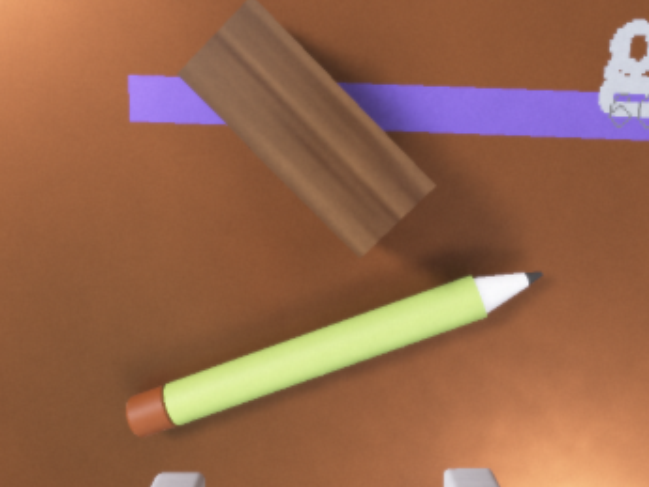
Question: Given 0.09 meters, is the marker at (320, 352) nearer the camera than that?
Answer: nope

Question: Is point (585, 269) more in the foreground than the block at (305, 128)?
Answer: nope

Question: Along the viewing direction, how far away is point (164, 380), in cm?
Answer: 19.1 centimeters

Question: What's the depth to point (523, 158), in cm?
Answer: 17.9 centimeters

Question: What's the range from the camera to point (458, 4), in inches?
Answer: 6.8 inches

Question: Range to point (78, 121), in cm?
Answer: 17.9 centimeters

